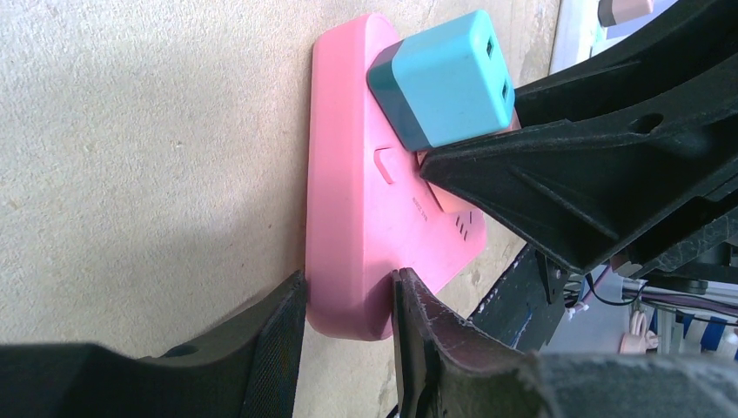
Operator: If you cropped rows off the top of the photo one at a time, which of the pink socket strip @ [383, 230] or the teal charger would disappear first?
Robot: the teal charger
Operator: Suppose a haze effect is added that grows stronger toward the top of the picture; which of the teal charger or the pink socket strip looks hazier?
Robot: the teal charger
